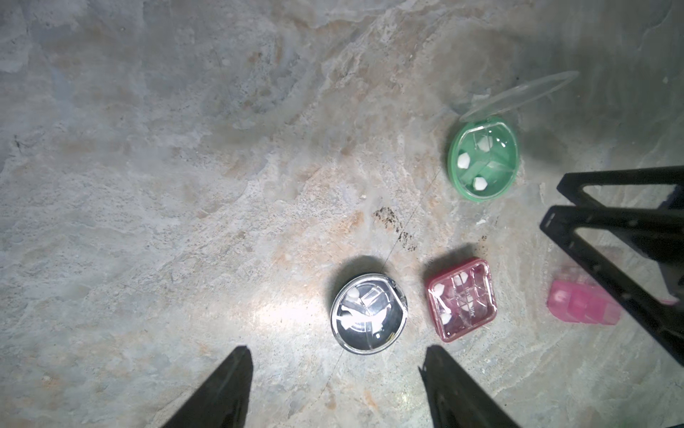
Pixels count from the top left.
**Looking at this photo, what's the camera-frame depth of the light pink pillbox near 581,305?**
The distance from the camera to the light pink pillbox near 581,305 comes out to 0.271m.

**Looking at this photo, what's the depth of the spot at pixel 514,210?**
The distance from the camera to the spot at pixel 514,210 comes out to 0.261m.

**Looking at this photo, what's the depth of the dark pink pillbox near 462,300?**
The distance from the camera to the dark pink pillbox near 462,300 comes out to 0.243m.

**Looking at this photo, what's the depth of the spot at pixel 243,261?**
The distance from the camera to the spot at pixel 243,261 comes out to 0.212m.

